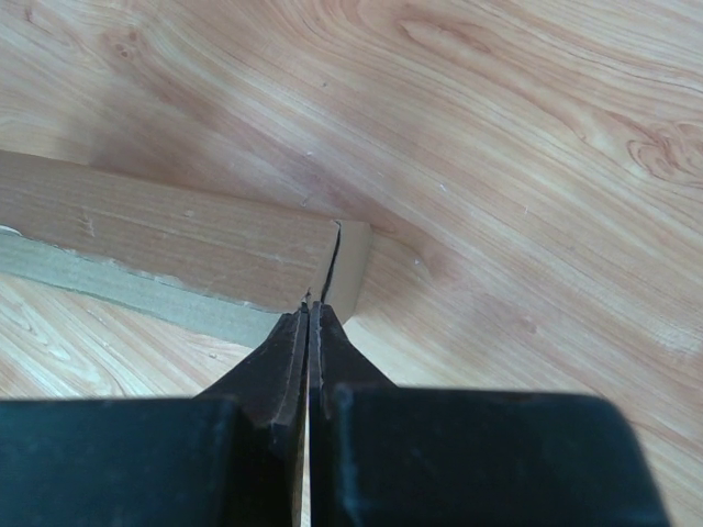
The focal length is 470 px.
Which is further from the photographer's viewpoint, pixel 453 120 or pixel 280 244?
pixel 453 120

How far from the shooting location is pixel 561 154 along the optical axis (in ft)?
0.779

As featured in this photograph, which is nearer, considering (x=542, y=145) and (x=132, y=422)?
(x=132, y=422)

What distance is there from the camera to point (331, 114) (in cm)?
25.3

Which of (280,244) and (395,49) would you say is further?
(395,49)

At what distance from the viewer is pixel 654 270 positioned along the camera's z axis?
235 mm

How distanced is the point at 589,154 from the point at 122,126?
25.7cm

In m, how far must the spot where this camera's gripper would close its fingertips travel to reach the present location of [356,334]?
0.116

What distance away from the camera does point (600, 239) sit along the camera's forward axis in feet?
0.780

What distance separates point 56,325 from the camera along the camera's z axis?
11.45 inches

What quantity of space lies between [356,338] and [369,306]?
1.9 centimetres

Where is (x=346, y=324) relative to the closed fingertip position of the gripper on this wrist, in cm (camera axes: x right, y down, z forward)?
(1.7, 1.6, 11.2)

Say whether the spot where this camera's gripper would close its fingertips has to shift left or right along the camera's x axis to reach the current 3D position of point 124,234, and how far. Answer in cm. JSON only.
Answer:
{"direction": "left", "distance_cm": 5.7}

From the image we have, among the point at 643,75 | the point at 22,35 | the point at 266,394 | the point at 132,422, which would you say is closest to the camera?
the point at 132,422

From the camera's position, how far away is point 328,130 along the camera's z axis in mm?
254

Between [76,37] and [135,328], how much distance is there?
0.603ft

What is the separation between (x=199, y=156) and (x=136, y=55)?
0.240 feet

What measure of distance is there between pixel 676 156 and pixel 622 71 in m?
0.046

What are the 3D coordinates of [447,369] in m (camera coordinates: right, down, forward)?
(0.050, 0.056, 0.254)

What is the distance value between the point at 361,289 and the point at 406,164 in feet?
0.230

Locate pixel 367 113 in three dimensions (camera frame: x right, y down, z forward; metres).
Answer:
(0.008, -0.079, 0.250)

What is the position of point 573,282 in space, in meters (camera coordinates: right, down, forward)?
(0.108, 0.009, 0.241)

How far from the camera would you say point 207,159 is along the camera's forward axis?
0.266 metres

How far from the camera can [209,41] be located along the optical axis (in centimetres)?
26.0

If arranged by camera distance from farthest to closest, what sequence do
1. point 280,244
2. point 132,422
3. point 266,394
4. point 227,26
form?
point 227,26, point 280,244, point 266,394, point 132,422

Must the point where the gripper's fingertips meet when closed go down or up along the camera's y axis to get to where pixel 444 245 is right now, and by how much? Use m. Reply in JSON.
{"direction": "up", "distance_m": 0.027}

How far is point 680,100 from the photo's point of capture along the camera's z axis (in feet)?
0.748
